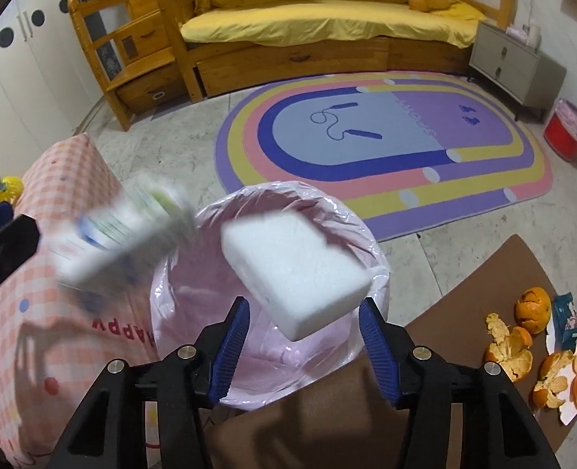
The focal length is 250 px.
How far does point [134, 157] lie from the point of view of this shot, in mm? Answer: 926
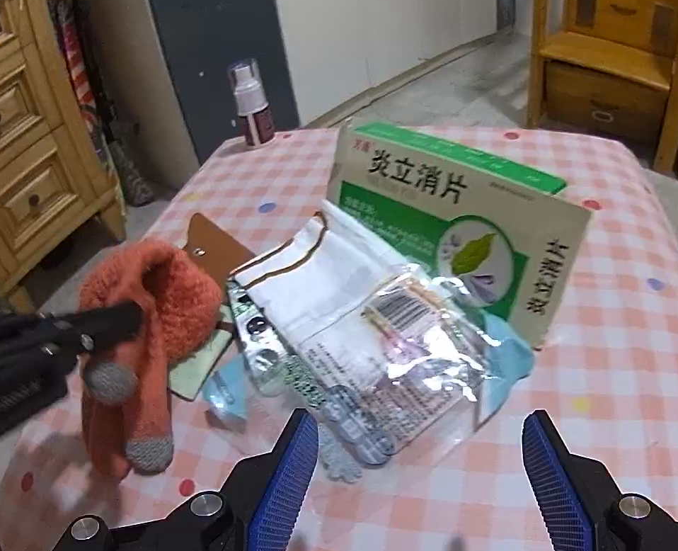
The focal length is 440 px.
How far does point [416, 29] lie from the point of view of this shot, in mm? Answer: 1611
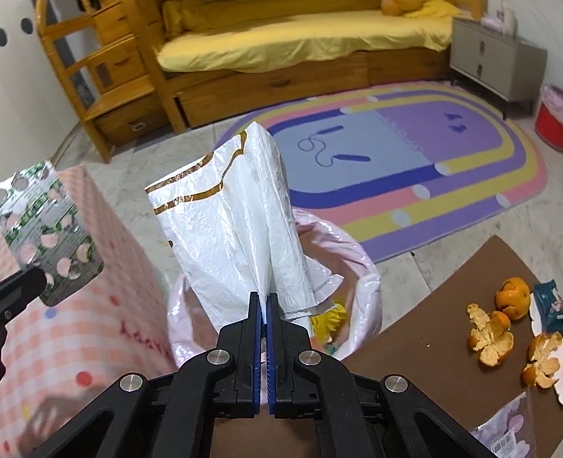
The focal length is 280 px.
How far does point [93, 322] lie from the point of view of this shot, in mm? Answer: 214
